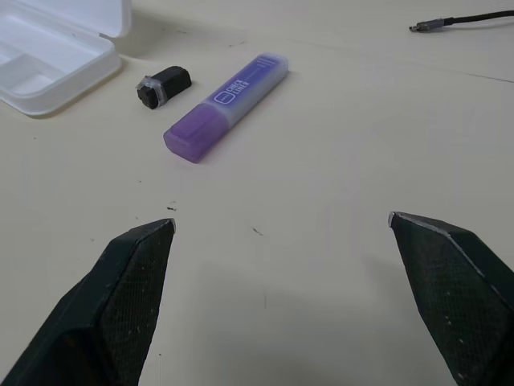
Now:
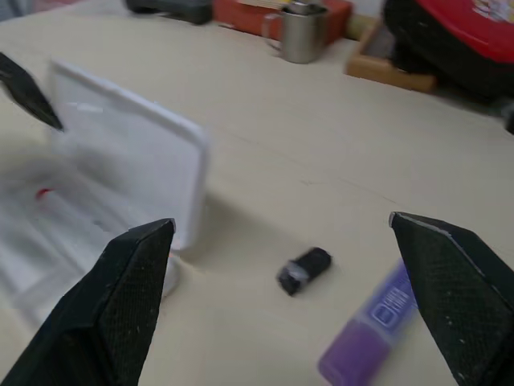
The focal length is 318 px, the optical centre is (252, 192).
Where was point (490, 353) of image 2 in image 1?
on the gripper
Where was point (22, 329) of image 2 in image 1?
out of view
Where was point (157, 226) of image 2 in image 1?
on the gripper
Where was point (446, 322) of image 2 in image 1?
on the gripper
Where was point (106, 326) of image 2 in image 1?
on the gripper
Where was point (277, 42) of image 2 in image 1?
out of view
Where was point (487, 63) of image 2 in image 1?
out of view
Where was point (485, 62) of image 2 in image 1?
out of view
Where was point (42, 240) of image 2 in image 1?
out of view
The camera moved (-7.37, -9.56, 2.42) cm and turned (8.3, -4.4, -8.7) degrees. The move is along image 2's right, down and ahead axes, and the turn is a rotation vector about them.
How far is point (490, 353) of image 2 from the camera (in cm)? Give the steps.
Same point in image 1: it moves with the camera, so can't triangulate
Depth ≈ 6.0 cm
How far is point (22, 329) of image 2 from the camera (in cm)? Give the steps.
Same point in image 1: out of view, so can't triangulate
Depth ≈ 19.6 cm
